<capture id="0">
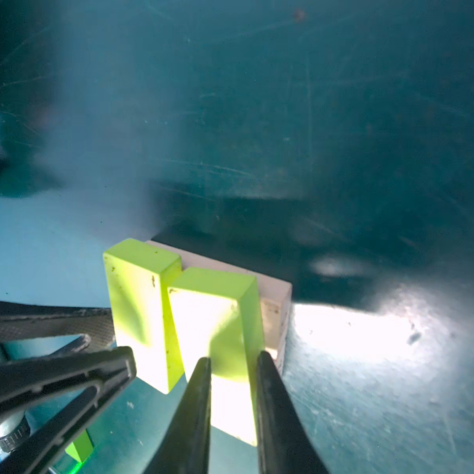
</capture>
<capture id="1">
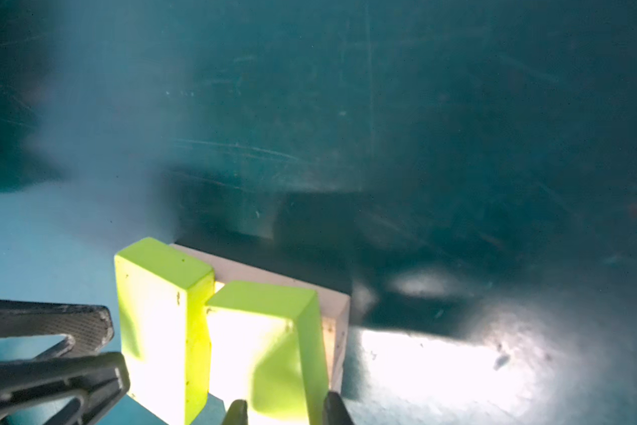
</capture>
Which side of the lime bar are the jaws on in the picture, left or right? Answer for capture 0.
right
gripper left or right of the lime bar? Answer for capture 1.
right
